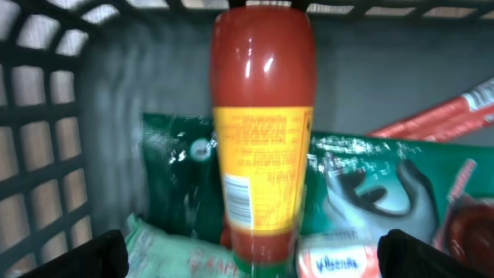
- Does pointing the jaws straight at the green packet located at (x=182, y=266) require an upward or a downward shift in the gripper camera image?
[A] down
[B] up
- A
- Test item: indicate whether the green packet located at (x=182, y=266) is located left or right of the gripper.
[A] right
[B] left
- B
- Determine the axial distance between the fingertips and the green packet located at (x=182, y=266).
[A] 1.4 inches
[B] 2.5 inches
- B
